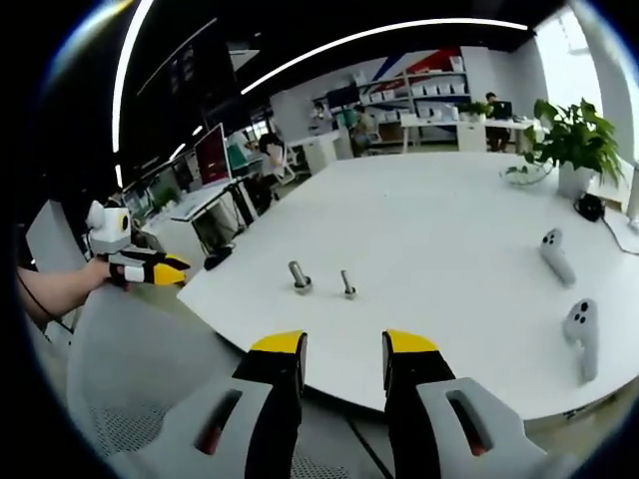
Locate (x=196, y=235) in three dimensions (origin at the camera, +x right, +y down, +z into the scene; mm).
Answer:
(-1485, -44, 1904)

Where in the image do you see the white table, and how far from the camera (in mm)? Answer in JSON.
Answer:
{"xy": [449, 230], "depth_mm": 441}

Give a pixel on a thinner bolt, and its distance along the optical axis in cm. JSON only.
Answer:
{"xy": [346, 284], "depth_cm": 34.8}

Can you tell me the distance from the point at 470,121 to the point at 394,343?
3462 mm

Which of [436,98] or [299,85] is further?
[299,85]

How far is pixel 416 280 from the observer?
35.1 cm

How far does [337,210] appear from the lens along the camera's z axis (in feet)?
2.229

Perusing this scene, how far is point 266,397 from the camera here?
0.172 feet

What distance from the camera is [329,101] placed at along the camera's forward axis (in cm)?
360.3

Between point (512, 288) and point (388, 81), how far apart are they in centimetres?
560.6

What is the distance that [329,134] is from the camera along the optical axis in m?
3.543

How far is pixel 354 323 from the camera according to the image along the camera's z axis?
0.313m

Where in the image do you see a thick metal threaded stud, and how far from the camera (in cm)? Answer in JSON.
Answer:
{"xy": [300, 274], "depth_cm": 38.5}

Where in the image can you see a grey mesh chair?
[130, 369]

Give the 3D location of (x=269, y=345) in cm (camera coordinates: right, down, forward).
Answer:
(-3.1, 5.0, 8.6)

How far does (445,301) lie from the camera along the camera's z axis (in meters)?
0.294

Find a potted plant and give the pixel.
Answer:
[574, 140]

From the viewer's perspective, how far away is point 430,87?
3638mm

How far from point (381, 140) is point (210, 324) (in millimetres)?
4882

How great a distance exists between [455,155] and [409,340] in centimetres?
113.2

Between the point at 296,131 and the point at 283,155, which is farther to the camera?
the point at 296,131

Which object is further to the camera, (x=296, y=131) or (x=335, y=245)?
(x=296, y=131)
